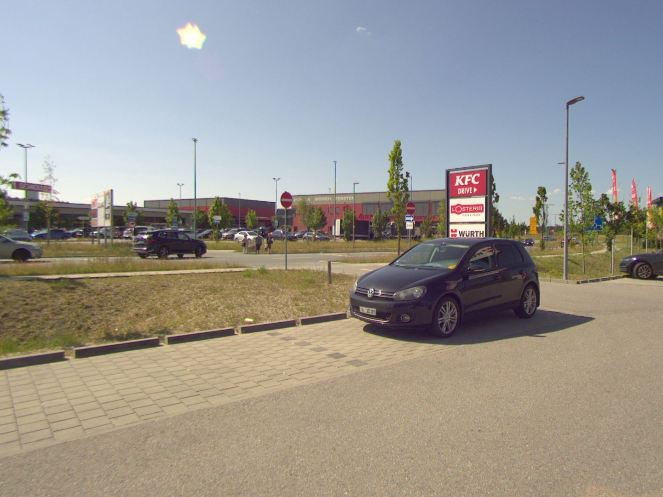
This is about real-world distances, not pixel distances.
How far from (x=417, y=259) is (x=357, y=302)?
5.52ft

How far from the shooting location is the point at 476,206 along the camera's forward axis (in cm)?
1999

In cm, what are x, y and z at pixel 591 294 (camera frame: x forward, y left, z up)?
(1150, -674, -115)

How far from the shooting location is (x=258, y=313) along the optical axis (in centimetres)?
907

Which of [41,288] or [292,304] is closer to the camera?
[292,304]

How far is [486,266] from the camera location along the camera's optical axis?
26.3 feet

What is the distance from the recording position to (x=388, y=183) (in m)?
27.6

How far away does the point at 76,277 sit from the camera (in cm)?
1439

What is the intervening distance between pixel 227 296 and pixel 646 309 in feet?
30.9

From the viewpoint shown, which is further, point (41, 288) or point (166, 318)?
point (41, 288)

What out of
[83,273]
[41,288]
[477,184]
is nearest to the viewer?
[41,288]

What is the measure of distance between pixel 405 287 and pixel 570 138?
11775 mm

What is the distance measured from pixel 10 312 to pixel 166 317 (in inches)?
151

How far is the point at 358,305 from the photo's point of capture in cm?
744

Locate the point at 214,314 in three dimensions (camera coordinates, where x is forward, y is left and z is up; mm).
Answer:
(8943, 2238, -1212)

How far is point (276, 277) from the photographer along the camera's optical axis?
14.7 metres

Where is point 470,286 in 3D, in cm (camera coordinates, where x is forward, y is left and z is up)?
(707, -218, -57)

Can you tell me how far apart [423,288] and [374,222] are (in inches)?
2448

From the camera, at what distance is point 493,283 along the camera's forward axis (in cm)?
756

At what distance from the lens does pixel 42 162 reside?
34094 mm

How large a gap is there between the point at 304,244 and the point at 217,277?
3394 centimetres

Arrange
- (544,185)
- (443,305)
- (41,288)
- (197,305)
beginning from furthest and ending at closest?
(544,185) > (41,288) > (197,305) > (443,305)

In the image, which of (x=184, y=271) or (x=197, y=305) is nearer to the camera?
(x=197, y=305)
